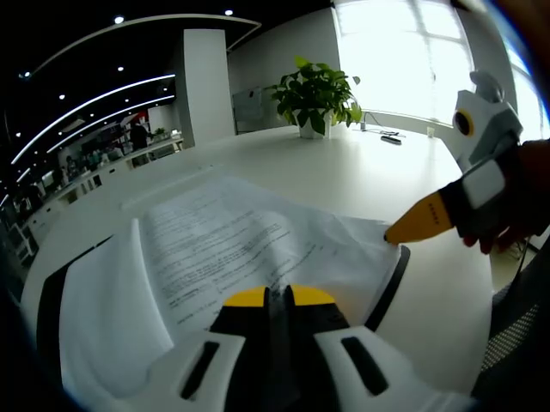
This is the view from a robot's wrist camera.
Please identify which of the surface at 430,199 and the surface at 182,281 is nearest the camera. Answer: surface at 430,199
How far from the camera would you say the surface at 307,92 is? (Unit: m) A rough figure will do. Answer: 0.58
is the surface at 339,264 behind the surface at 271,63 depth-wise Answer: no
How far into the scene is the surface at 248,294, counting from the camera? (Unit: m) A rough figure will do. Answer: 0.10
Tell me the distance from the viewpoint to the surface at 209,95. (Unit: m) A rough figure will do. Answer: 2.25
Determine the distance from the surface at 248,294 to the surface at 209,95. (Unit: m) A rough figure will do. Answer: 2.95
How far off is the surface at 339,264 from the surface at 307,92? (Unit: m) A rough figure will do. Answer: 0.66
